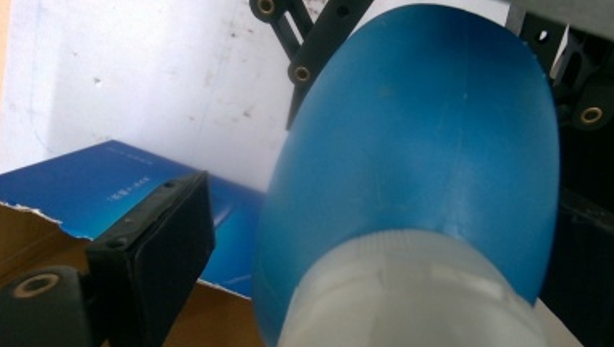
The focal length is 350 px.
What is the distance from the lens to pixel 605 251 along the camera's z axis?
68 mm

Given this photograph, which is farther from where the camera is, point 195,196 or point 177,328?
point 177,328

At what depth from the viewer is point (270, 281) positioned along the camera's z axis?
0.242ft

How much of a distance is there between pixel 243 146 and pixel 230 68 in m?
0.080

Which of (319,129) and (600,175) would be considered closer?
(319,129)

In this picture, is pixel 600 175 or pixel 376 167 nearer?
pixel 376 167

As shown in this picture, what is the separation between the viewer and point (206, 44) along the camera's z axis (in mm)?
338

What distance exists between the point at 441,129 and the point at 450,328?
36 mm

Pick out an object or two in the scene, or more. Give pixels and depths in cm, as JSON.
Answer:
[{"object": "white cap", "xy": [405, 302], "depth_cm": 4.4}]

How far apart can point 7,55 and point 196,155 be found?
211 millimetres

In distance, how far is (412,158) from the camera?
0.063 meters

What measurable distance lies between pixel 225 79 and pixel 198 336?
0.778ft

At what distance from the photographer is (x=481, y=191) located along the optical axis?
62mm

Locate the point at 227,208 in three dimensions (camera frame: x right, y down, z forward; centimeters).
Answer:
(-7.3, 3.1, 32.4)

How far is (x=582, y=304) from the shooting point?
0.072 meters

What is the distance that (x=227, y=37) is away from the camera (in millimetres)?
335

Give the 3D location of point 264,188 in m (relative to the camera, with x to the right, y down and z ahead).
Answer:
(-0.046, 0.016, 0.381)

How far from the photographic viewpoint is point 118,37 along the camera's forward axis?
0.343m
